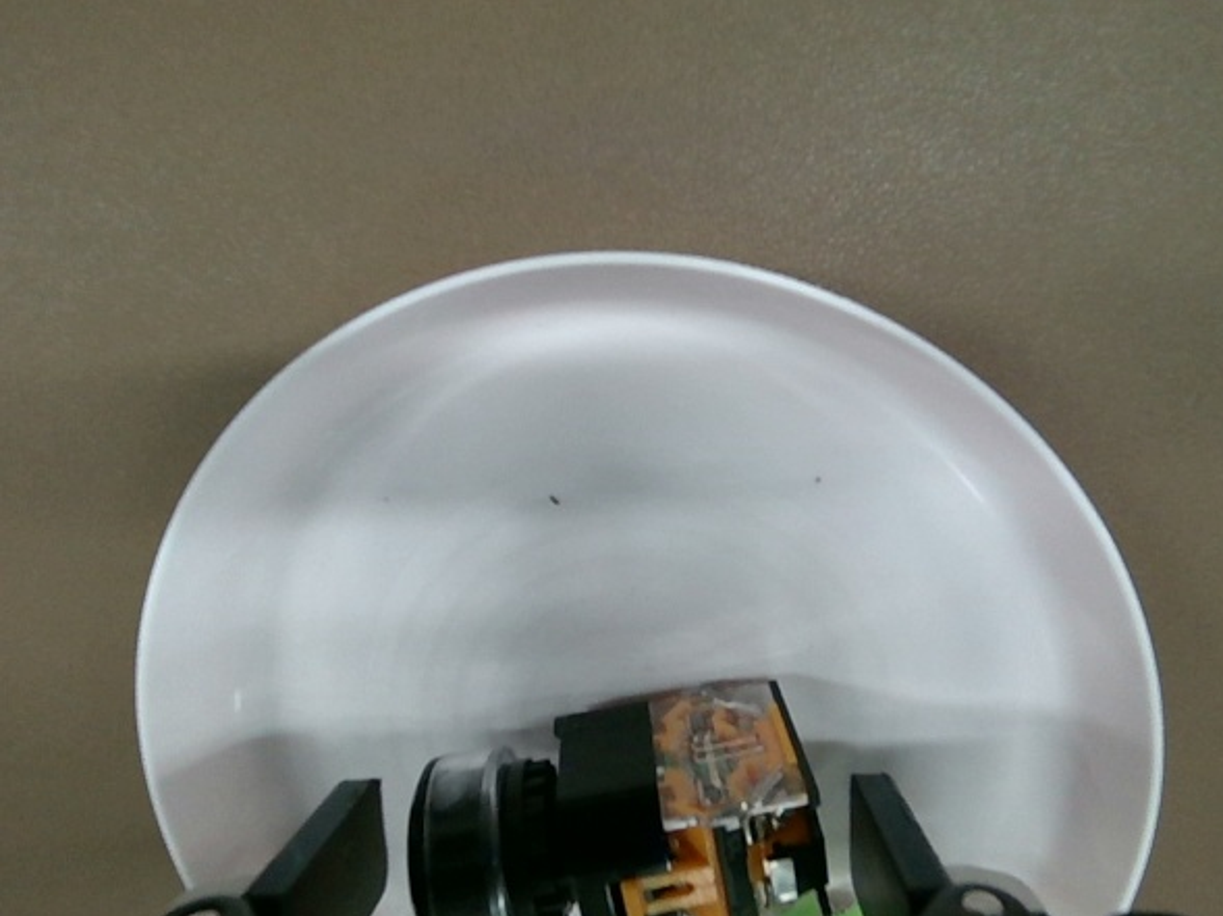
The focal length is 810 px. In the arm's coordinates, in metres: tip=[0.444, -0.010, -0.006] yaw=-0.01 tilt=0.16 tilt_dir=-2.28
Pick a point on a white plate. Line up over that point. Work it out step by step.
White plate: pixel (800, 501)
Where the gripper would land: (616, 792)
Gap right in the image ≈ 0.035 m
Gap up in the image ≈ 0.061 m
Image right, in the arm's axes = (cos(yaw), sin(yaw)) = (cos(-0.01), sin(-0.01)) = (1.000, -0.010)
Image up, in the arm's axes = (-sin(yaw), cos(yaw)) = (0.010, 1.000)
Move = gap right × image right + gap up × image up = 0.035 × (1.000, -0.010) + 0.061 × (0.010, 1.000) = (0.036, 0.061) m
Goal = tip + move = (0.444, -0.010) + (0.036, 0.061) = (0.480, 0.051) m
Length of the move = √(0.036² + 0.061²) = 0.071 m
Already lined up (within 0.02 m)? 0.071 ≥ 0.02, so no
